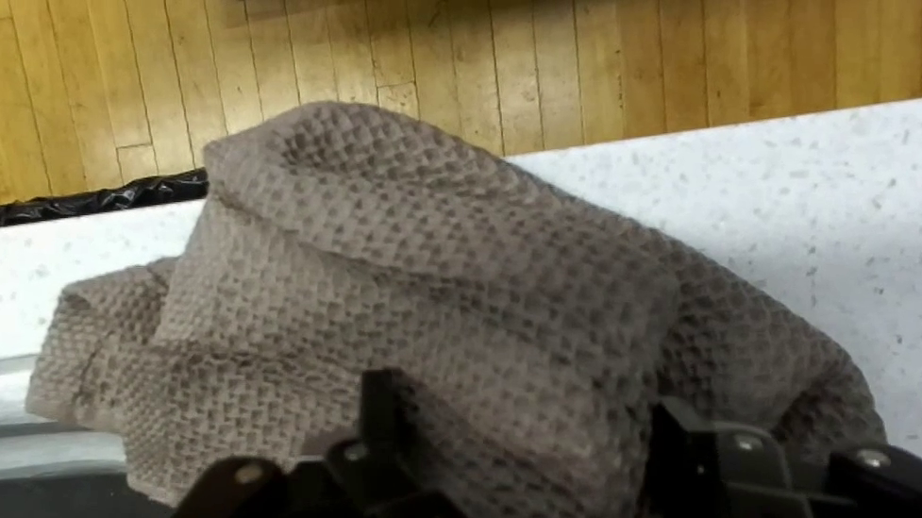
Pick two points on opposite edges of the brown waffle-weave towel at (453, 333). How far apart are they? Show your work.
Physical size ~ 19.3 cm
Edge pixels: (98, 278), (872, 398)
Apparent size = sqrt((872 - 98)**2 + (398 - 278)**2) = 783 px
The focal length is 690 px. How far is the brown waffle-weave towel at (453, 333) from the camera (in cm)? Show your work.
Depth = focal length * physical size / apparent size = 690 * 19.3 / 783 = 17.0 cm
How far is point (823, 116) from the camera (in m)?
0.179
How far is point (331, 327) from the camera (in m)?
0.158
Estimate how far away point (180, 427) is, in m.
0.173
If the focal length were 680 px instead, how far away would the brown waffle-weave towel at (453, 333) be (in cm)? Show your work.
Depth = focal length * physical size / apparent size = 680 * 19.3 / 783 = 16.8 cm
